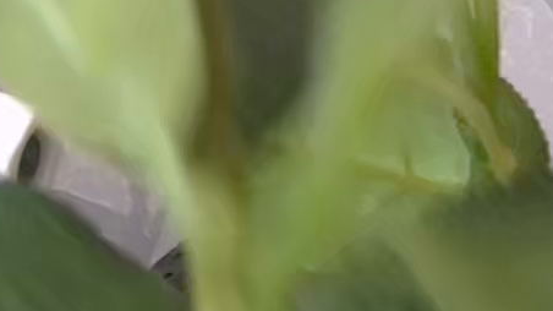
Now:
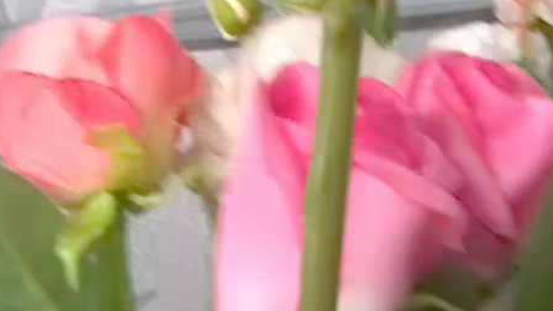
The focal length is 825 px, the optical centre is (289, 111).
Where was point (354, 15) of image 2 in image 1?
moved
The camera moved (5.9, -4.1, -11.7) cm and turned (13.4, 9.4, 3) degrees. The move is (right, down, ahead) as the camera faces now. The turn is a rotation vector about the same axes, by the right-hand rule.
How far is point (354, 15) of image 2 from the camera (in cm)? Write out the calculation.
Match in image 1: it moved, so can't triangulate
Depth ≈ 8.2 cm
